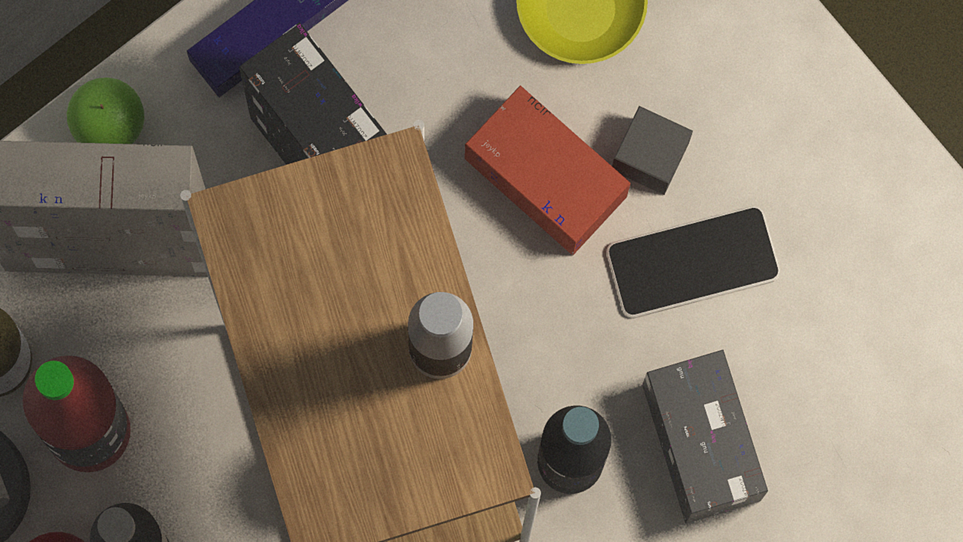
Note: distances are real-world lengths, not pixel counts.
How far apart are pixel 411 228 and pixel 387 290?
0.050 metres

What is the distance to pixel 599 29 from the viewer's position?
3.275m

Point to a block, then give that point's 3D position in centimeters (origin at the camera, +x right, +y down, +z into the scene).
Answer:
(651, 150), at (15.3, -10.9, 320.4)

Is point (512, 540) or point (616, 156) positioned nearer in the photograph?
point (512, 540)

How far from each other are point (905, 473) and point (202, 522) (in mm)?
634

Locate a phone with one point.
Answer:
(693,262)

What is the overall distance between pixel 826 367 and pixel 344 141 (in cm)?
50.4

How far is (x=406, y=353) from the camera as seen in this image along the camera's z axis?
262.4 centimetres

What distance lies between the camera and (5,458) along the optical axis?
316.4cm

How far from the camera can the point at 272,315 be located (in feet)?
8.623

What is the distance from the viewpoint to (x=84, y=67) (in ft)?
13.433

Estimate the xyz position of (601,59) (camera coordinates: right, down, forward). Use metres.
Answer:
(0.109, -0.192, 3.240)

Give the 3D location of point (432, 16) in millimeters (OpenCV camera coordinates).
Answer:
(-45, -235, 3280)

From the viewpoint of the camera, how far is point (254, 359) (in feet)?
8.602

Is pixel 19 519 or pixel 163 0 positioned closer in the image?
pixel 19 519

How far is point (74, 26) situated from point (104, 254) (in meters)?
1.004

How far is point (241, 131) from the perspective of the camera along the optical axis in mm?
3258

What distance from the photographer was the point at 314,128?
3054 mm

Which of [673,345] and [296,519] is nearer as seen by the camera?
[296,519]
